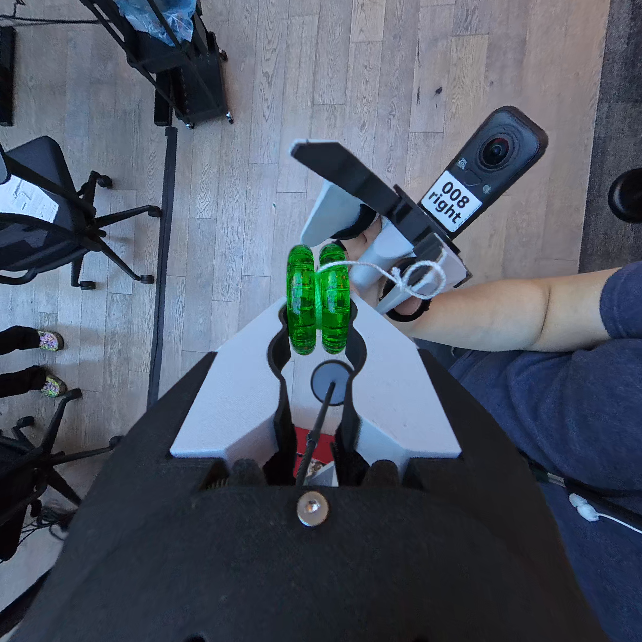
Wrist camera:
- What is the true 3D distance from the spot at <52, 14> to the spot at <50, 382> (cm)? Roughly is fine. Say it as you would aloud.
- two hundred eighteen centimetres
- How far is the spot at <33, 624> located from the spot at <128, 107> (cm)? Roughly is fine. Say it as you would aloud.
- two hundred twenty-three centimetres
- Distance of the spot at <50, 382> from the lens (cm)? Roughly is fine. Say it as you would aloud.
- one hundred sixty-two centimetres
